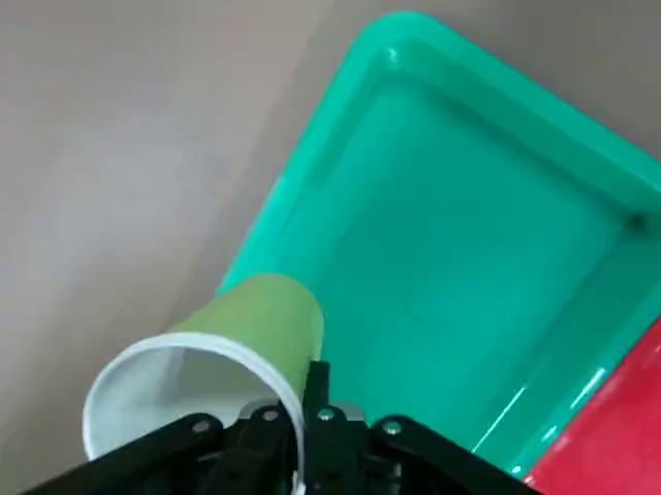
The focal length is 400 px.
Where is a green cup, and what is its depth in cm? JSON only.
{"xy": [242, 351], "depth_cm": 11.4}
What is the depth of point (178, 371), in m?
0.16
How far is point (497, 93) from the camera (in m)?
0.24
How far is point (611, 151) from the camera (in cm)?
23.6
